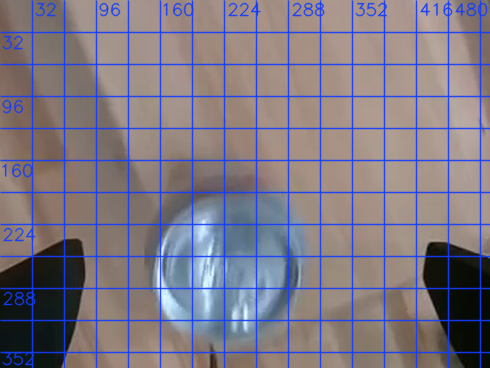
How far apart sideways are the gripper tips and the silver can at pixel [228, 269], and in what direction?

8 millimetres to the left.

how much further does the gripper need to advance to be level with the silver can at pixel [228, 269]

52 millimetres.

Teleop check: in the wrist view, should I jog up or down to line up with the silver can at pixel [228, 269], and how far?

35 millimetres down.

